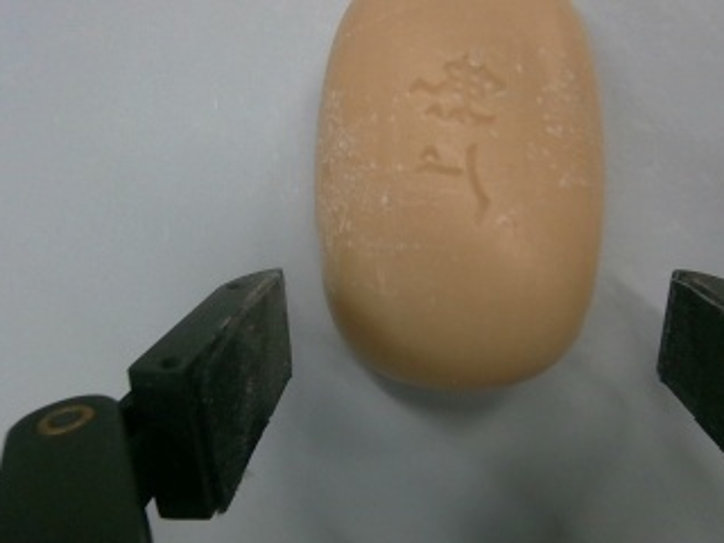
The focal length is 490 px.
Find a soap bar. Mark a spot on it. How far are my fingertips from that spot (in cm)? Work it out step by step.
Where the fingertips would meet: at (474, 299), depth ≈ 11.2 cm
Soap bar: at (462, 141), depth ≈ 8.9 cm
Forward = object depth - fingertip depth = 8.9 - 11.2 = -2.3 cm
Right of the fingertips ≈ -0.4 cm
Down from the fingertips ≈ -3.0 cm
Total distance = √(forward² + right² + down²) = √((-2.3)² + (-0.4)² + (-3.0)²) = 3.8 cm
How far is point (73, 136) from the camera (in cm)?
12.5
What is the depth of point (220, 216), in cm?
12.1
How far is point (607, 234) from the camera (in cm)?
11.5
